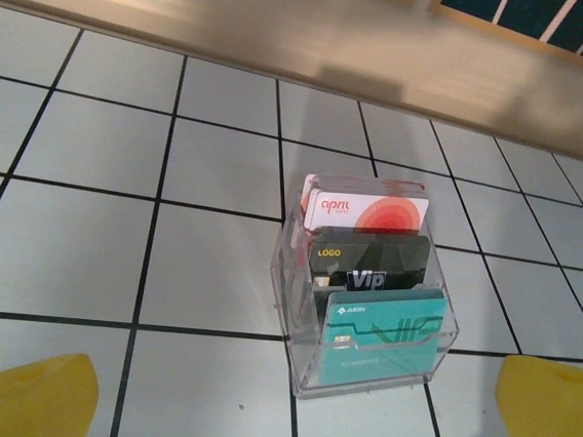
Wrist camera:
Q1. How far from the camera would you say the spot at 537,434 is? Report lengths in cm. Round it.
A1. ~8 centimetres

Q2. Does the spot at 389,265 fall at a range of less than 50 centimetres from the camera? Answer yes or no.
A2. yes

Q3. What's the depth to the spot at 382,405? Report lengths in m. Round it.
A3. ~0.26 metres

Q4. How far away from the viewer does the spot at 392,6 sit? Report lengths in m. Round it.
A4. ~0.44 metres

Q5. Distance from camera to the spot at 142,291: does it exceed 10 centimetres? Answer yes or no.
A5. yes

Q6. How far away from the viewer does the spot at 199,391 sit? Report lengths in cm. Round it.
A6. ~23 centimetres

